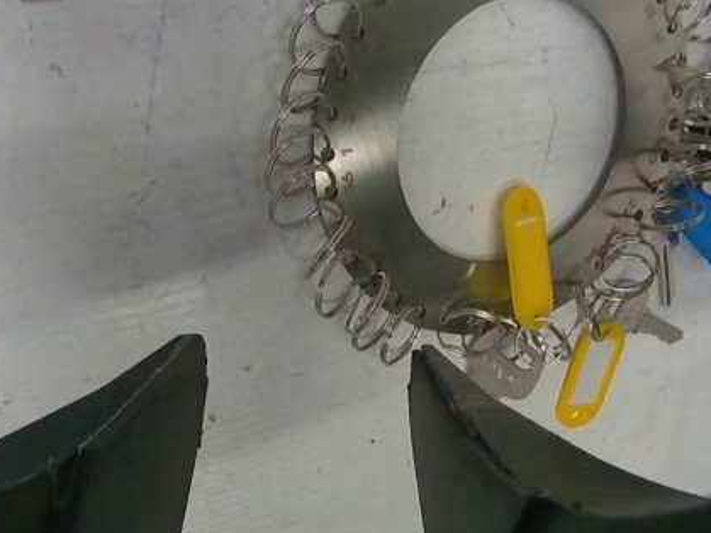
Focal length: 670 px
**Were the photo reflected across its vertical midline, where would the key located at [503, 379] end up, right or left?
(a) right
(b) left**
(b)

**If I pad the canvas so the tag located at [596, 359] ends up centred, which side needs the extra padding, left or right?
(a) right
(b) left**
(a)

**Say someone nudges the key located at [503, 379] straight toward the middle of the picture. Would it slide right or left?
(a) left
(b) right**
(a)

